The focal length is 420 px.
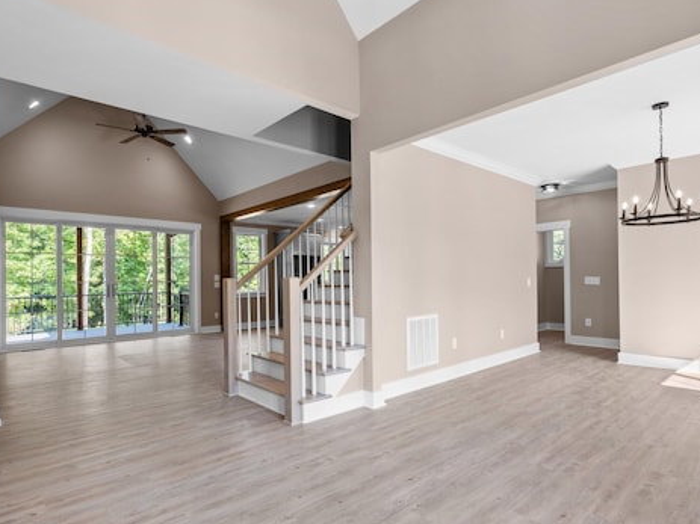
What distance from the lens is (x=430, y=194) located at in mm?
4645

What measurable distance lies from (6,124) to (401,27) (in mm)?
5949

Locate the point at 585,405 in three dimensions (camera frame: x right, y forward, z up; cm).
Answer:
(215, 391, -133)

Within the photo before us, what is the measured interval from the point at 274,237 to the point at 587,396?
24.8 feet

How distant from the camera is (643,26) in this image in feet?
7.45

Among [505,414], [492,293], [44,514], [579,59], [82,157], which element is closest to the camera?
[44,514]

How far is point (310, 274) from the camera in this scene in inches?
142

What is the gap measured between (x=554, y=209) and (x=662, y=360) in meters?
3.17

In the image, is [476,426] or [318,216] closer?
[476,426]

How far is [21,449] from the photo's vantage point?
2718mm

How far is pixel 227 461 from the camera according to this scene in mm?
2639

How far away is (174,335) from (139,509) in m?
6.82

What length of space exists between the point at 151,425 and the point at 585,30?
13.2 feet

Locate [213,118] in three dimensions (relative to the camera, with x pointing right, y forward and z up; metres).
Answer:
(-1.24, 3.74, 1.29)

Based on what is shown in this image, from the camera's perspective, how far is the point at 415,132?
11.3ft

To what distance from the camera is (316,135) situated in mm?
4881

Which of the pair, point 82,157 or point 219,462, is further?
point 82,157

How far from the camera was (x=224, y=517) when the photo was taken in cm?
201

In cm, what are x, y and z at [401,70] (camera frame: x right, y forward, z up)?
(41, 355, 158)

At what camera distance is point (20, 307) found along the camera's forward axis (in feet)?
21.8

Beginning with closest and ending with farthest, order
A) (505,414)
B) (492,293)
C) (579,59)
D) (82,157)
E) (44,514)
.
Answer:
(44,514)
(579,59)
(505,414)
(492,293)
(82,157)

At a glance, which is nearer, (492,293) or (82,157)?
(492,293)

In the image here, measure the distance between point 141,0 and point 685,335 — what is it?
651 centimetres
